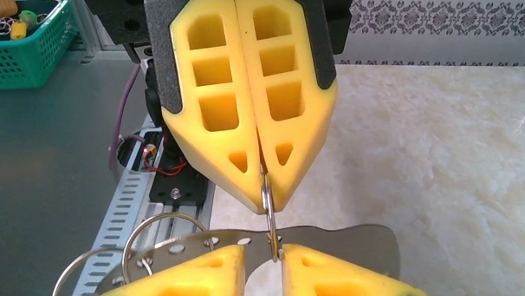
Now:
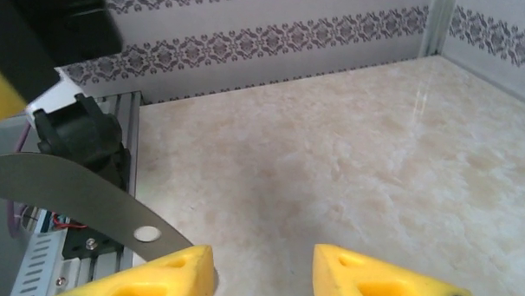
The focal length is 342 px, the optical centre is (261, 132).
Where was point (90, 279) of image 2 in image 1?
[170, 227]
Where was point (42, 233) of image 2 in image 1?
[133, 170]
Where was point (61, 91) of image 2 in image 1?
hidden
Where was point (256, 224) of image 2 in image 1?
[336, 214]
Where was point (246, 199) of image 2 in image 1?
[328, 185]
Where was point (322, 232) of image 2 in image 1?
[405, 241]
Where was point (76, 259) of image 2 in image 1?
[160, 204]
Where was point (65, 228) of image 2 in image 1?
[153, 172]
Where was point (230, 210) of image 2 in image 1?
[311, 193]
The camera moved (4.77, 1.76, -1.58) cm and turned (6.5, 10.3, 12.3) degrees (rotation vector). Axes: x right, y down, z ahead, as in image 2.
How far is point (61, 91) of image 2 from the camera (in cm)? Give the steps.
In image 1: hidden, so can't triangulate
Depth by eye ~ 38.9 cm
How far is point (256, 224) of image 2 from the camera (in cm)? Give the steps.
In image 1: (336, 214)
Lens distortion: small
With the camera's turn undone = (336, 214) rotated by (-6.5, -10.3, -12.3) degrees = (295, 242)
Parallax in x = 295 - 256 = 39 px
Pixels from centre = 295 - 261 = 34 px
Depth = (focal length * move right - pixels from centre * move ahead) / parallax = (342 * 4.77 - 34 * (-1.58)) / 39 = (1631.34 - (-53.72)) / 39 = 1685.06 / 39 = 43.2 cm
